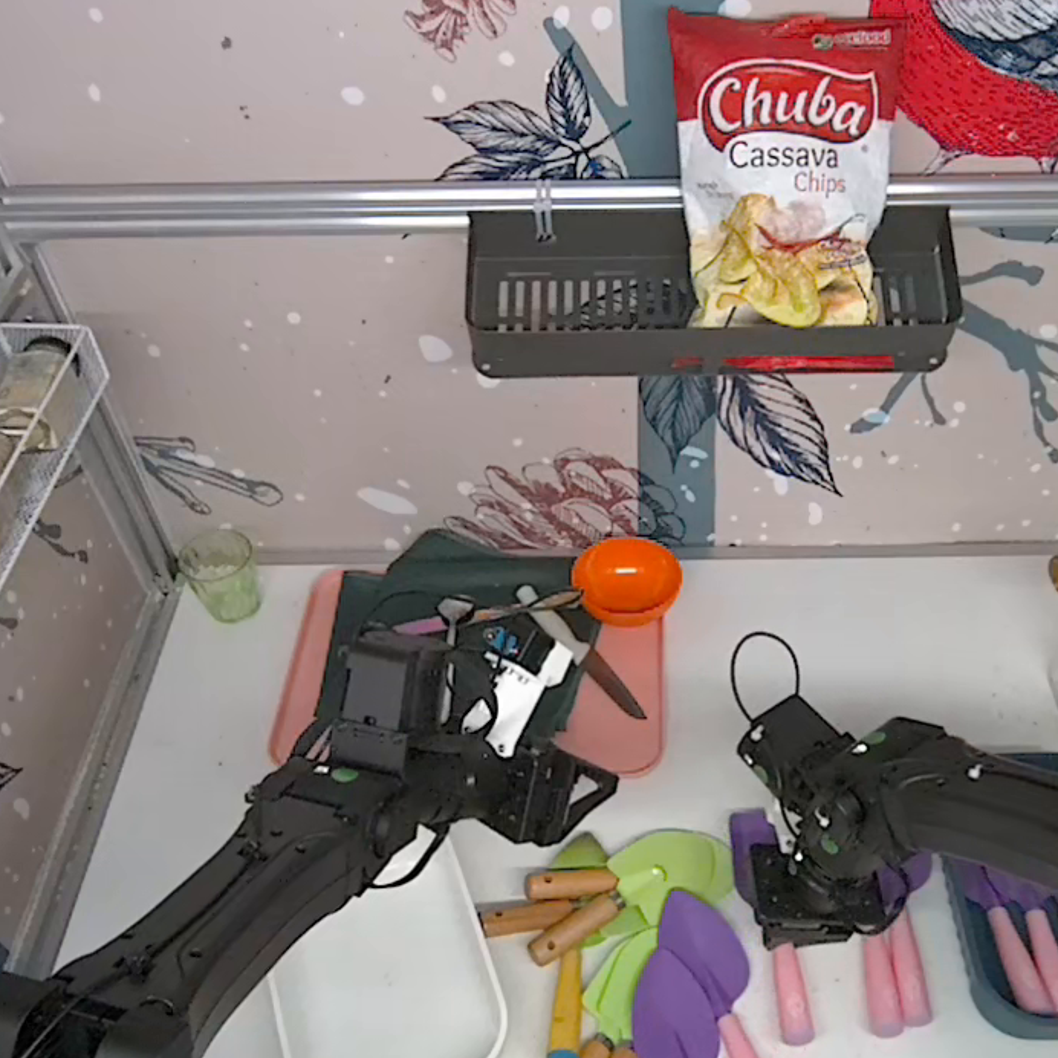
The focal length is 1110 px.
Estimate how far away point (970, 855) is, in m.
0.646
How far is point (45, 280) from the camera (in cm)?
99.8
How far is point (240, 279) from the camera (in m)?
1.039
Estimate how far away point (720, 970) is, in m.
0.918
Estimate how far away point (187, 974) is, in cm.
48.8
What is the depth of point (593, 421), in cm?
115.8
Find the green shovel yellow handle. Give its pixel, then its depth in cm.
(561, 1048), 84.8 cm
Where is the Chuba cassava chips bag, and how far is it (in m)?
(782, 124), 0.833 m
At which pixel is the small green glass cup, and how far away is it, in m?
(220, 561), 1.180 m
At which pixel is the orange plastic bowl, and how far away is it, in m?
(621, 578), 1.150 m
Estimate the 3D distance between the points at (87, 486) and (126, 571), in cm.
12.4
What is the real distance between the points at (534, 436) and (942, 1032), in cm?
70.2
